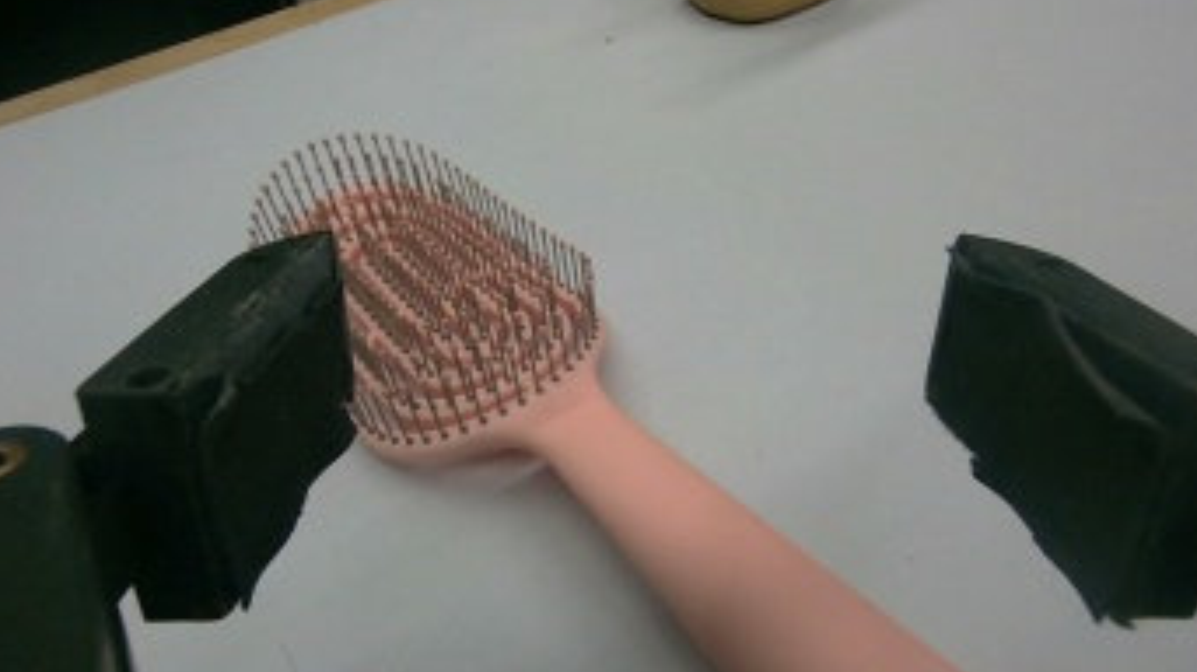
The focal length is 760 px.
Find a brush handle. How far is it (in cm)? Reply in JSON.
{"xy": [820, 663], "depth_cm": 12.3}
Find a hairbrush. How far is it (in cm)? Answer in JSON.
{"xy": [470, 302], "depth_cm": 20.9}
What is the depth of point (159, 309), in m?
0.24
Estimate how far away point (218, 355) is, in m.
0.07
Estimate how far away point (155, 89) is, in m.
0.38
